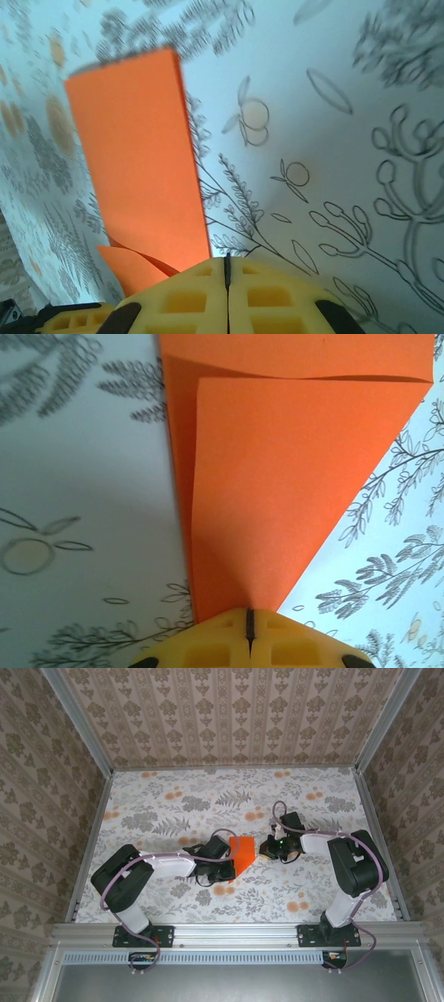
what correction lines the end effector up with the paper at <294, 486>? horizontal and vertical
Answer:
13 mm right, then 41 mm up
Report the distance the paper at <294, 486> lies ahead of the fingertips along the gripper's heading.
Answer:
14 mm
